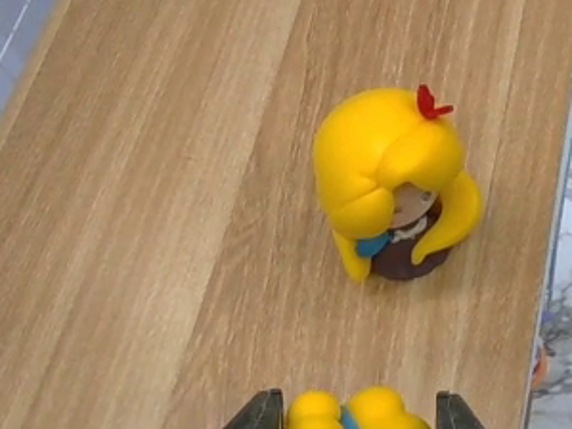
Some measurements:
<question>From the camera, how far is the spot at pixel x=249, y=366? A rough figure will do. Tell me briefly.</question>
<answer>I'd estimate 21 cm.</answer>
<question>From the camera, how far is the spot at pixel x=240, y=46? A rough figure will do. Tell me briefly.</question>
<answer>I'd estimate 27 cm.</answer>
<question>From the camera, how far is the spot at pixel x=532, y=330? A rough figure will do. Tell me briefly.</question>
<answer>I'd estimate 19 cm.</answer>
